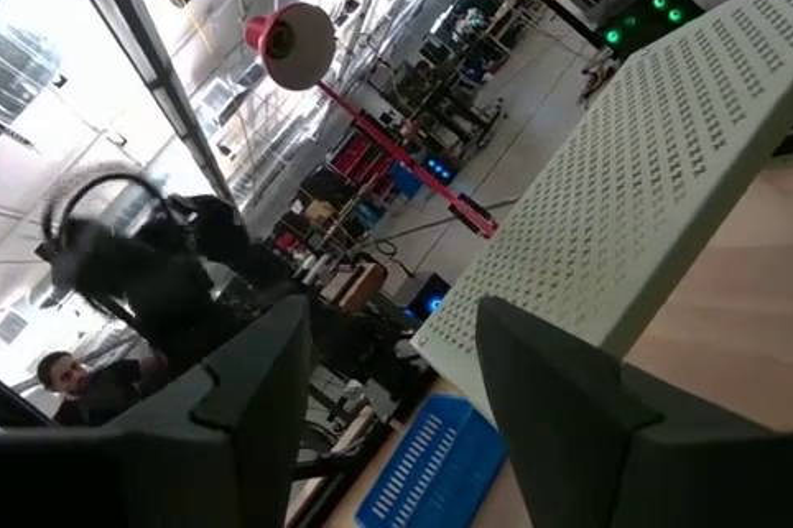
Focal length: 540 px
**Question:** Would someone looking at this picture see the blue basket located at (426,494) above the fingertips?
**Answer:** no

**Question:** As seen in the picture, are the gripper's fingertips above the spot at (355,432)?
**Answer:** yes

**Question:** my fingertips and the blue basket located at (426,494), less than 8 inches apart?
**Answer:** no

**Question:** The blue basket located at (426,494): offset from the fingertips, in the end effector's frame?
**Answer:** right 2.2 inches, down 12.7 inches, forward 10.0 inches

